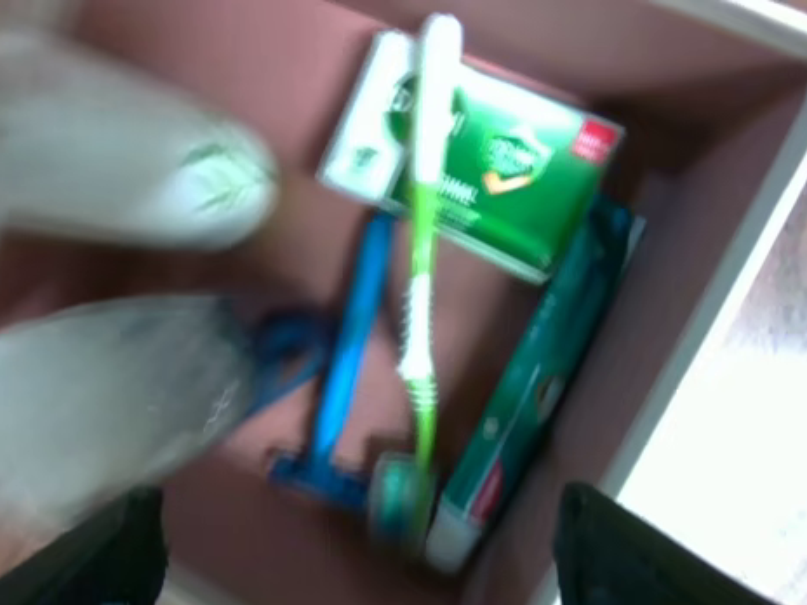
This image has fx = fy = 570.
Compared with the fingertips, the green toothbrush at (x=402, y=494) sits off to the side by 1 inch right.
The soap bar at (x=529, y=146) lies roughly 6 inches from the fingertips.
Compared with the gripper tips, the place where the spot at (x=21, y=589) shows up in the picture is lower.
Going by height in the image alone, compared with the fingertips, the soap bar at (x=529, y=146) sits higher.
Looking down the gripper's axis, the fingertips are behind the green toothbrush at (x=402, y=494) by 4 inches.
